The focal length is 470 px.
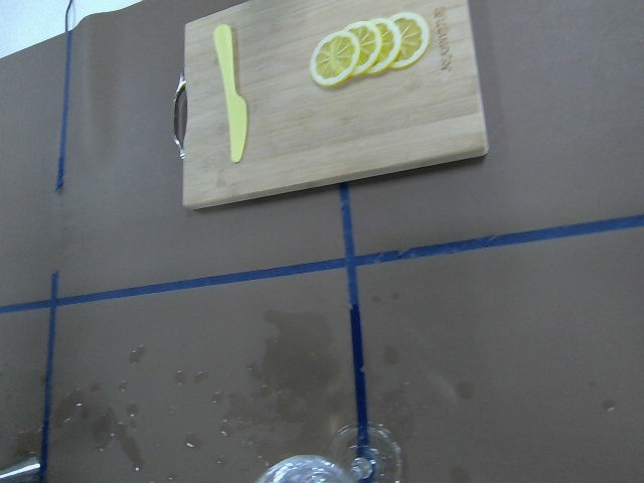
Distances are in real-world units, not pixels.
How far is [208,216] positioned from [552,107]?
37.1 cm

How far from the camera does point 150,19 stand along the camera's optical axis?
0.628m

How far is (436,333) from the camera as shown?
1.387 feet

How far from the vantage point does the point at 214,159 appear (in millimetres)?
526

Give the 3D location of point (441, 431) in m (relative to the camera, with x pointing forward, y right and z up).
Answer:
(0.406, 0.103, -0.167)

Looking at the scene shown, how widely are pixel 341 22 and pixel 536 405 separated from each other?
41.8cm

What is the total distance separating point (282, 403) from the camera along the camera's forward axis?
46.3cm

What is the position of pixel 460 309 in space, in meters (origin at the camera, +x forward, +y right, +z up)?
(0.419, 0.124, -0.063)

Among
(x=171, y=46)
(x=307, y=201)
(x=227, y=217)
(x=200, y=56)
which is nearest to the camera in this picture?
(x=307, y=201)

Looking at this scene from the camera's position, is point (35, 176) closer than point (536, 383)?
No

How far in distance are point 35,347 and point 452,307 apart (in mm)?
520

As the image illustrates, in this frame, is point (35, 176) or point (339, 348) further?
point (35, 176)

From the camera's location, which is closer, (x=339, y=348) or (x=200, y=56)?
(x=339, y=348)

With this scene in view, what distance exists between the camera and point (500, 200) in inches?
16.68

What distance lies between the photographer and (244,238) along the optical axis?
20.19 inches

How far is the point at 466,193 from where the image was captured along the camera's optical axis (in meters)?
0.436

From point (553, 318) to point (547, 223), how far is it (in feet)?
0.267

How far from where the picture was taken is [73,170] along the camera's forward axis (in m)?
0.627

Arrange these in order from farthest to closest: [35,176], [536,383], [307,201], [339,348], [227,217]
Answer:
[35,176] > [227,217] > [307,201] > [339,348] > [536,383]

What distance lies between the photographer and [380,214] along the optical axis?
0.462 meters

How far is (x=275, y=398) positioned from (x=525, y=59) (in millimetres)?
408

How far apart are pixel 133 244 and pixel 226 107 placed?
0.661 ft

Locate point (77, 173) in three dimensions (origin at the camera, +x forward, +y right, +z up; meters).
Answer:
(0.624, -0.329, 0.089)
